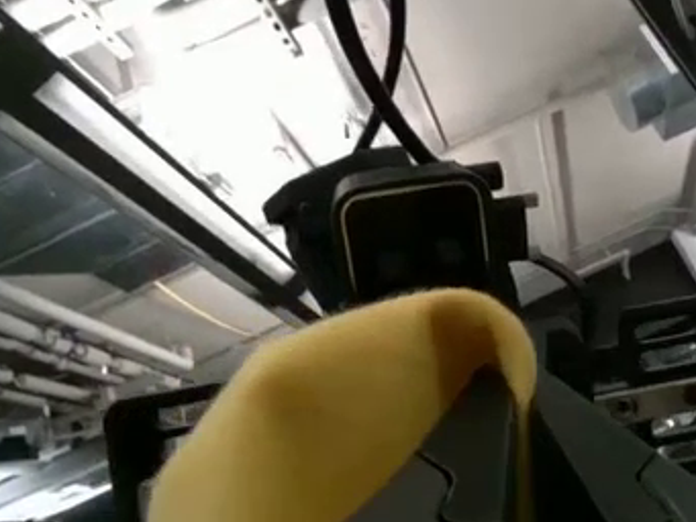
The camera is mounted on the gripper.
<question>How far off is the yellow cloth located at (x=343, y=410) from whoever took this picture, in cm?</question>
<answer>The z-distance from the camera to the yellow cloth located at (x=343, y=410) is 10.0 centimetres.</answer>
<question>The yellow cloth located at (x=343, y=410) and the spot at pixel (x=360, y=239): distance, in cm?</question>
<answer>Between the yellow cloth located at (x=343, y=410) and the spot at pixel (x=360, y=239), the distance is 10.6 centimetres.</answer>
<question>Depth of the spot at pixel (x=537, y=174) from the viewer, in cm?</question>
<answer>Seen from the camera, the spot at pixel (x=537, y=174) lies at a depth of 359.5 centimetres.</answer>
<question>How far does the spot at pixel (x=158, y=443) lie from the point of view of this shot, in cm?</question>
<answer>The camera is separated from the spot at pixel (x=158, y=443) by 19.2 centimetres.</answer>
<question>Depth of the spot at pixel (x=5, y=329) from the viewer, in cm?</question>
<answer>From where the picture was taken, the spot at pixel (x=5, y=329) is about 319.0 centimetres away.</answer>
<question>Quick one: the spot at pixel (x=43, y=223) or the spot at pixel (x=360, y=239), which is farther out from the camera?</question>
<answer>Measured from the camera, the farther of the spot at pixel (x=360, y=239) and the spot at pixel (x=43, y=223) is the spot at pixel (x=43, y=223).</answer>
